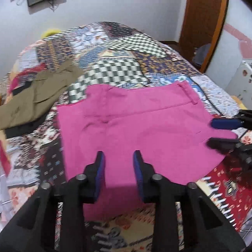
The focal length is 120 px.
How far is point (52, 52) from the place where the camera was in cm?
42.2

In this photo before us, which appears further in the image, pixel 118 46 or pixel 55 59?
pixel 55 59

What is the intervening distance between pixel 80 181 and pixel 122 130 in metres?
0.083

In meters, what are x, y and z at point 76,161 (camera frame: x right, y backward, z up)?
(-0.055, -0.121, -0.040)

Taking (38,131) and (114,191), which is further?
(38,131)

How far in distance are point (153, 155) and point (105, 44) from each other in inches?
17.32

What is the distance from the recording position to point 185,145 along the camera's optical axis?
13.4 cm

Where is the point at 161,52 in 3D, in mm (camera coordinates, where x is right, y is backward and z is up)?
(157, -425, 315)

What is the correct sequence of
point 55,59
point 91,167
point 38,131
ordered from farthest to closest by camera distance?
point 55,59 > point 38,131 > point 91,167

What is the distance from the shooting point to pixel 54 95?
0.887 ft

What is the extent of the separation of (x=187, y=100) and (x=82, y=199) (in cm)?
20.4

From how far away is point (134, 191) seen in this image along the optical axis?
0.329 ft

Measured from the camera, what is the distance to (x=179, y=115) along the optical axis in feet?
0.531

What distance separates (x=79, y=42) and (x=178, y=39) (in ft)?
7.092

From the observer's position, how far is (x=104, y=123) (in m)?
0.142

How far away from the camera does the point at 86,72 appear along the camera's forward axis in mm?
259

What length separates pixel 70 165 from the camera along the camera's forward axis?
0.398ft
